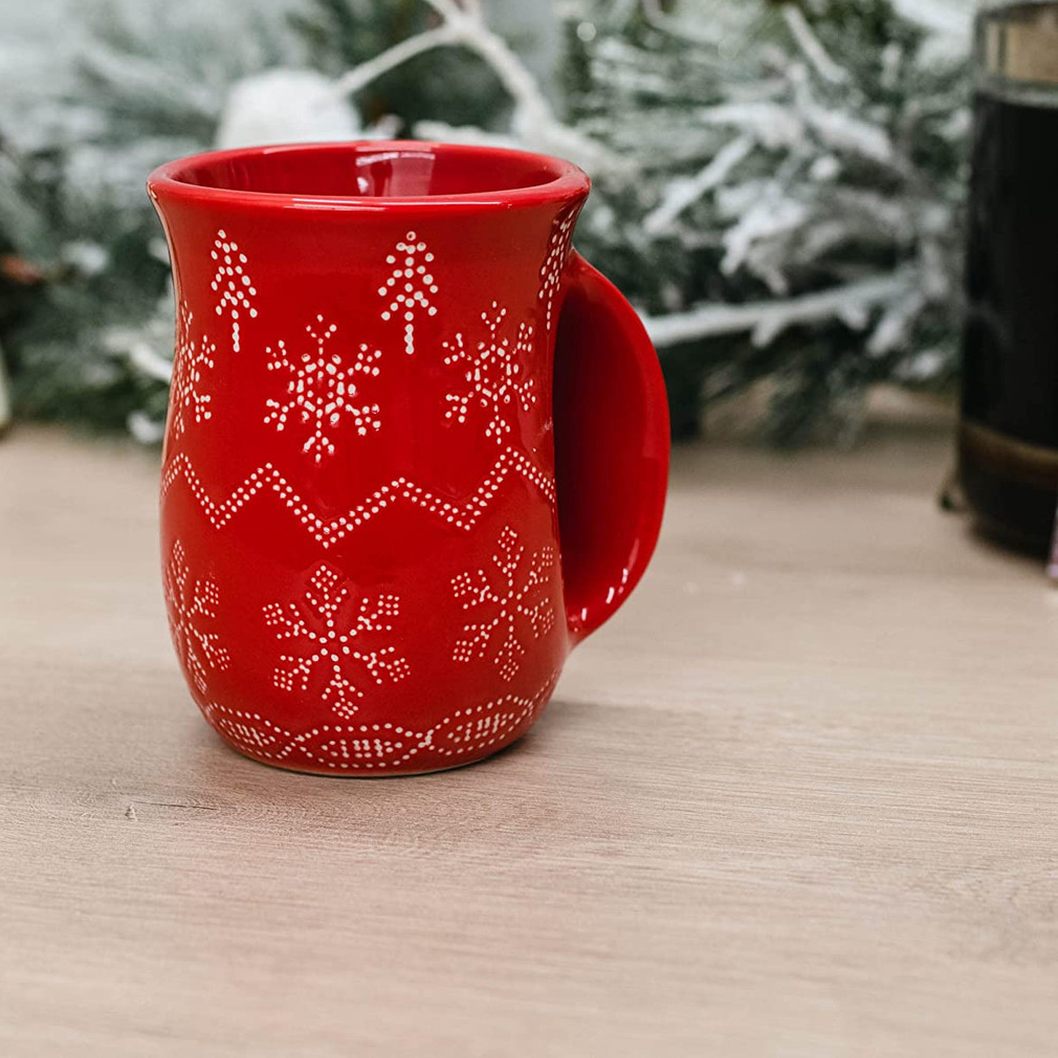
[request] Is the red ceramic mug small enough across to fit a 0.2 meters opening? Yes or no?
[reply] Yes.
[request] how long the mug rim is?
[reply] 0.088 meters.
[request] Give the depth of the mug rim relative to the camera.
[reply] 0.513 meters.
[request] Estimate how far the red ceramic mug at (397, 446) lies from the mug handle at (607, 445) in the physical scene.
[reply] 0.064 meters.
